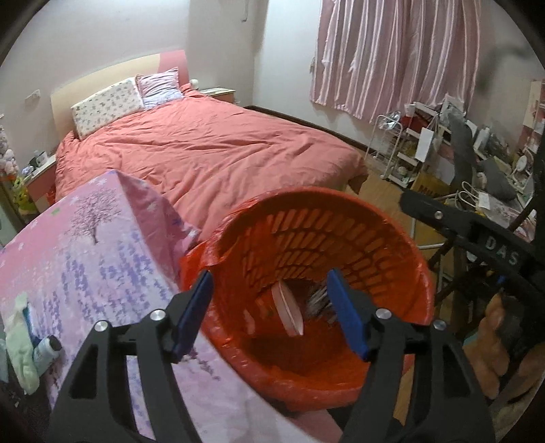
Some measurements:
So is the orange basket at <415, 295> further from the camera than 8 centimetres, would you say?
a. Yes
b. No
a.

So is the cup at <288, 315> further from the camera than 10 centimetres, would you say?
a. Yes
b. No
a.

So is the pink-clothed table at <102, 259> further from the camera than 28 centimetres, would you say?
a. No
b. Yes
a.

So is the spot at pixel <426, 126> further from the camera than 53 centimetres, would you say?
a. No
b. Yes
b.

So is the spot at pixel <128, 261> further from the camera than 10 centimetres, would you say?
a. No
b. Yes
b.

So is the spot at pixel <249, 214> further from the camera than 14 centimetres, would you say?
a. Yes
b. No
a.

